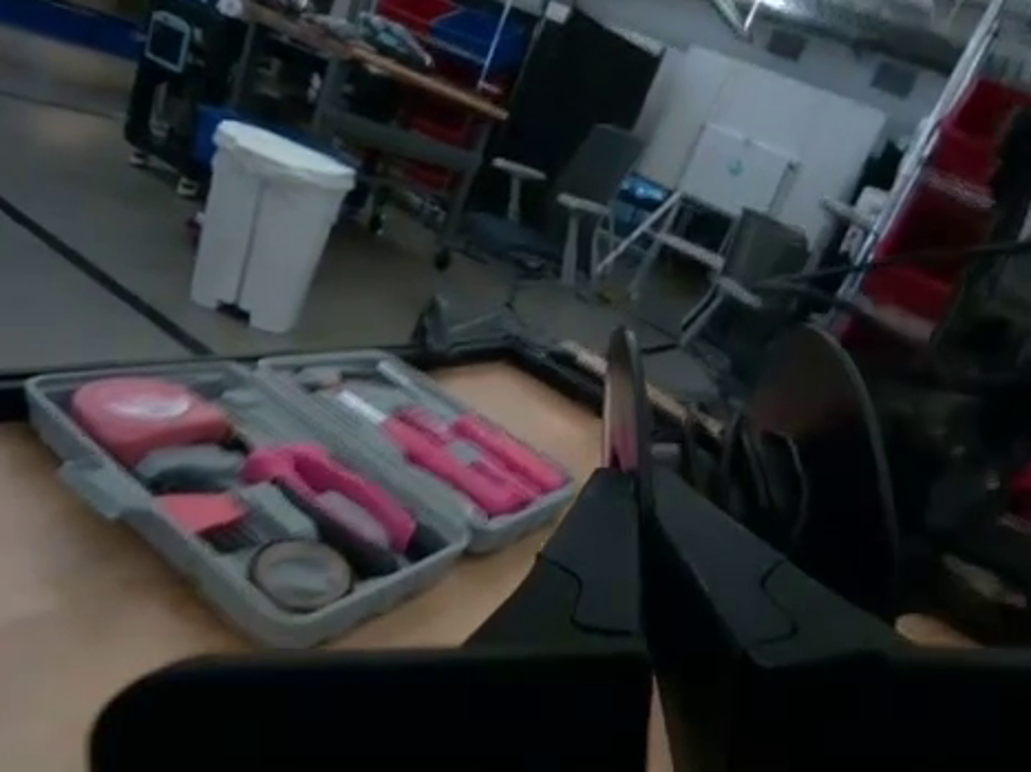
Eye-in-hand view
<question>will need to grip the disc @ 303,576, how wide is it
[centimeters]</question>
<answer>4.1</answer>
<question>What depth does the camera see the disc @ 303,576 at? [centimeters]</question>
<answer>30.5</answer>
